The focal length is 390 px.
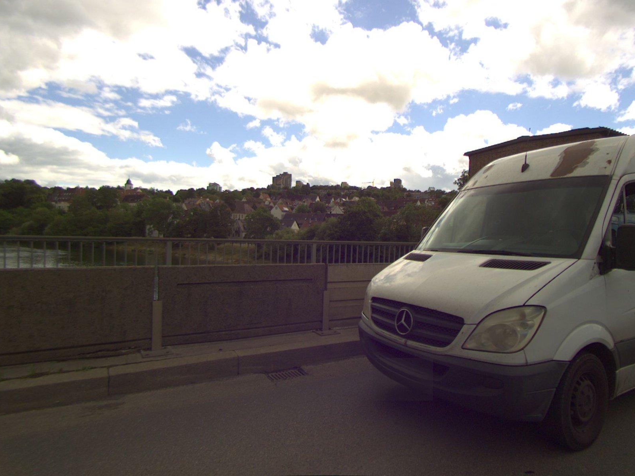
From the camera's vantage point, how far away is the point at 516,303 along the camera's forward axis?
10.1 ft

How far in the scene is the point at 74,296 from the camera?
391cm

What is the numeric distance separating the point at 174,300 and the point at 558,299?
3.70 metres

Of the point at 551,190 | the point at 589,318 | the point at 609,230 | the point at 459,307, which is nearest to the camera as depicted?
the point at 589,318

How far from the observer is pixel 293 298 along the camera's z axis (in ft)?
16.6

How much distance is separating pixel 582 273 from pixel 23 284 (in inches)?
191

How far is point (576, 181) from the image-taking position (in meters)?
3.91

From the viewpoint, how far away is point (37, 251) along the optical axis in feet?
16.4

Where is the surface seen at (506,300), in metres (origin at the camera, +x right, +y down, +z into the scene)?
(1.54, 0.49, 3.13)

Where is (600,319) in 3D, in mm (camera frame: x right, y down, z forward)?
(2207, 611, 2980)

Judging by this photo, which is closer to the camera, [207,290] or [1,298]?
[1,298]

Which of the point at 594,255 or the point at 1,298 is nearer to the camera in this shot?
the point at 594,255

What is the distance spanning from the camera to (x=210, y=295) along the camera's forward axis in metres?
4.53

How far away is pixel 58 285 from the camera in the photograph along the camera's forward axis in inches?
151

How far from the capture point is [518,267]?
341 centimetres

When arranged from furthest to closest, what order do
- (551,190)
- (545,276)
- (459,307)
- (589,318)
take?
(551,190)
(459,307)
(545,276)
(589,318)

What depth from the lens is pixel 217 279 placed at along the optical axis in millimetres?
4552

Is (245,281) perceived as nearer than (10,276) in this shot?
No

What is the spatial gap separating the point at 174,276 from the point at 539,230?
15.0 feet

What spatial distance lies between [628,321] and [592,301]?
53 centimetres

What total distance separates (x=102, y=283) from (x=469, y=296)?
3.54 m

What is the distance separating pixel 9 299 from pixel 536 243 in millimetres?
4864

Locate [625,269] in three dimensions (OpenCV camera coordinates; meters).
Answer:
(2.58, 0.25, 3.20)
